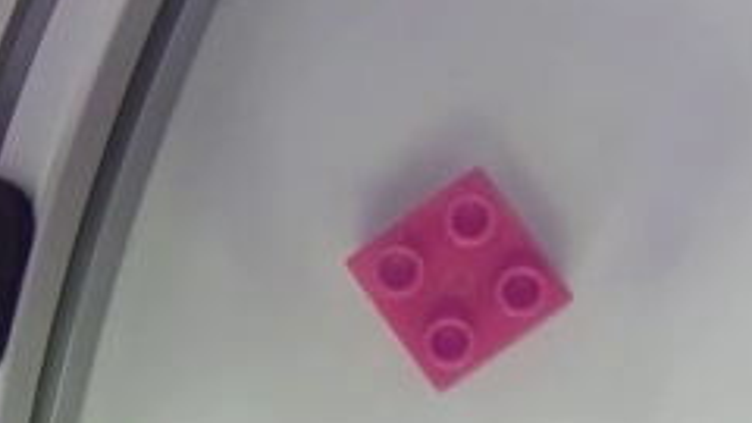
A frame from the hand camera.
Question: Estimate depth: the pink brick.
A) 13.5 centimetres B) 21.3 centimetres
Answer: A)

Question: Teleop here, how wide is the pink brick so I can set the jaws?
A) 1.7 centimetres B) 3.1 centimetres
Answer: B)

